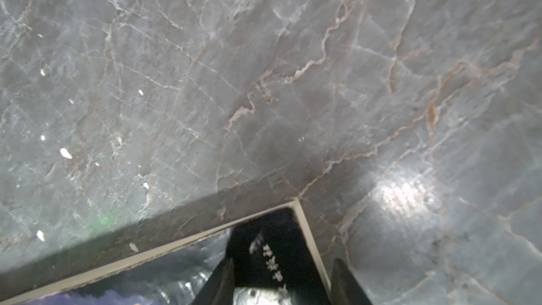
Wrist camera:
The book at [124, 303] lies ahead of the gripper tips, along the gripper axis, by 0.8 cm.
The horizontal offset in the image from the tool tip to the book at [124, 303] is 8.3 cm to the left.
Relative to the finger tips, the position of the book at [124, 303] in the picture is lower.
